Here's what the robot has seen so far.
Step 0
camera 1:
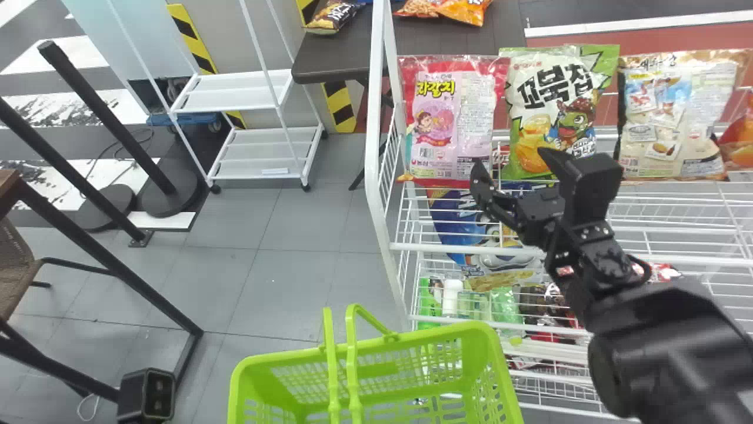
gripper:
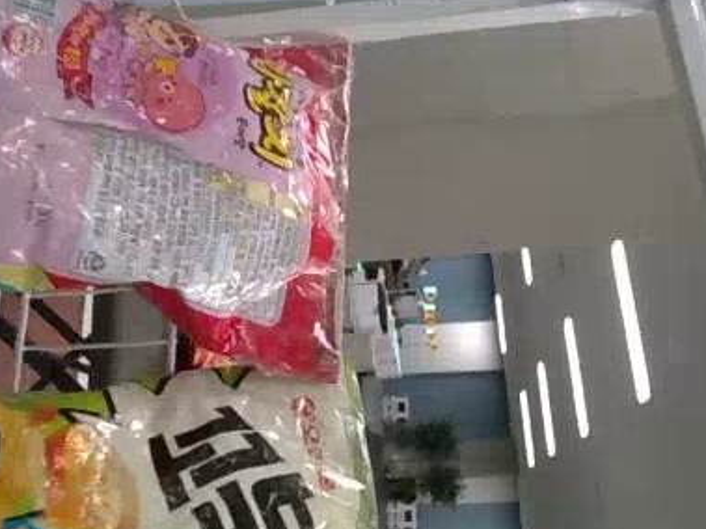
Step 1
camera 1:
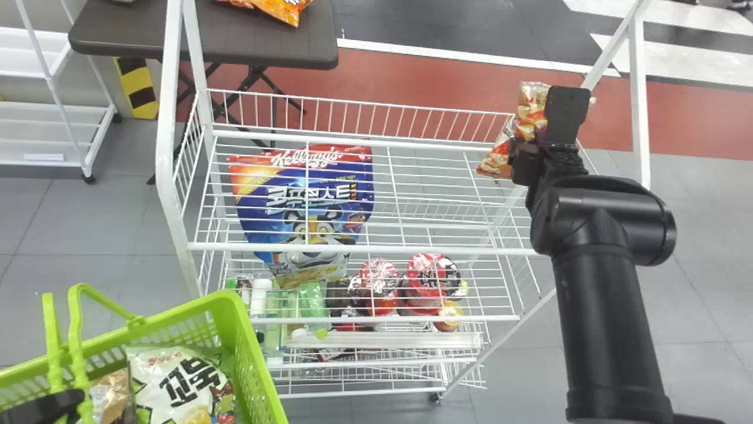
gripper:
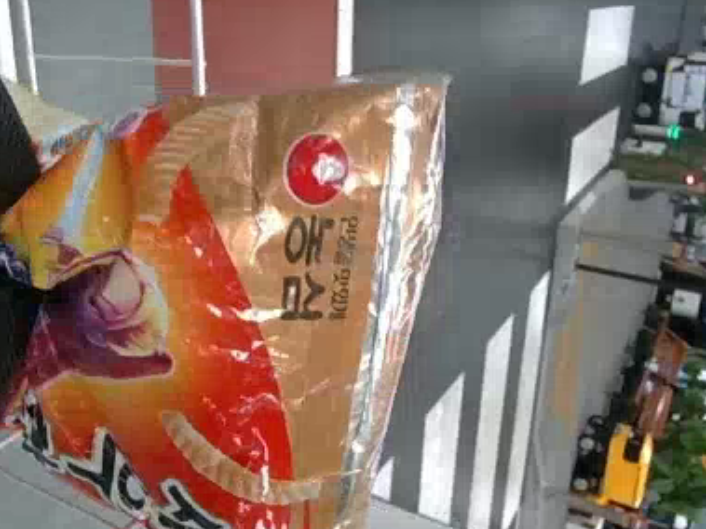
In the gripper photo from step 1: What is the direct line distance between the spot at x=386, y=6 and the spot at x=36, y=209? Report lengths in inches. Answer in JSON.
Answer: {"value_in": 110.2}
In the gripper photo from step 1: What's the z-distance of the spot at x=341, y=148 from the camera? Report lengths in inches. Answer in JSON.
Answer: {"value_in": 6.3}
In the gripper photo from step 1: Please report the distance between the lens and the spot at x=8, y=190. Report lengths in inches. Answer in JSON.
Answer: {"value_in": 6.0}
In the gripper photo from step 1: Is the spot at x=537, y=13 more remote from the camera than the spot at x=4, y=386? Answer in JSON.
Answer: {"value": true}
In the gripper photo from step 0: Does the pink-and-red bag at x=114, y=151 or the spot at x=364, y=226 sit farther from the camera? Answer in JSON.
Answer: {"value": "spot at x=364, y=226"}
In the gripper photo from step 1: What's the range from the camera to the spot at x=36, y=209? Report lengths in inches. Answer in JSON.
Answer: {"value_in": 6.2}
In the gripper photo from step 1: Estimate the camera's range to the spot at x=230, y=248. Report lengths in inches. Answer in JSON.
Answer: {"value_in": 6.3}
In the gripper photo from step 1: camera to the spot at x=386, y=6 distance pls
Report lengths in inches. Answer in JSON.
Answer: {"value_in": 109.3}
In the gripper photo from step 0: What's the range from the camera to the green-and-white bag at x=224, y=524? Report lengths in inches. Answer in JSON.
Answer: {"value_in": 10.1}
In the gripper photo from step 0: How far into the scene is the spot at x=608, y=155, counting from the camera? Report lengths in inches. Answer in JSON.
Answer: {"value_in": 66.3}
